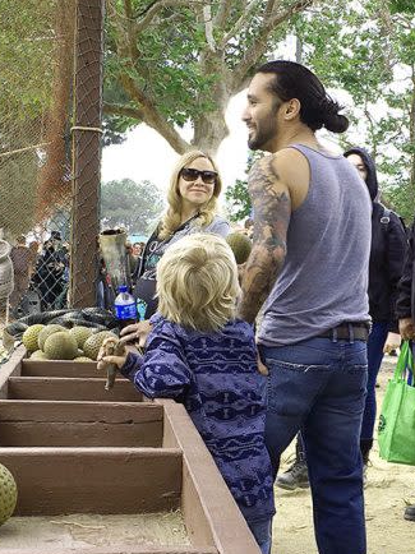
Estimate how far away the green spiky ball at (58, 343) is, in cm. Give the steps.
Opposite edges: (41, 350), (79, 350)
Actual span: about 19.6 cm
Span in pixels = 79 - 41 = 38 px
Focal length: about 960 px
Depth = focal length * actual span / span in pixels = 960 * 19.6 / 38 = 495.2 cm
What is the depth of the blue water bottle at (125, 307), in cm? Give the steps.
Opposite edges: (121, 285), (129, 325)
Actual span: about 22.8 cm
Span in pixels = sqrt((129 - 121)^2 + (325 - 285)^2) = 41 px
Depth = focal length * actual span / span in pixels = 960 * 22.8 / 41 = 533.9 cm
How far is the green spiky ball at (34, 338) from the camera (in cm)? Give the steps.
Opposite edges: (36, 324), (28, 352)
Actual span: about 16.6 cm
Span in pixels = sqrt((36 - 28)^2 + (352 - 324)^2) = 29 px
Depth = focal length * actual span / span in pixels = 960 * 16.6 / 29 = 549.5 cm
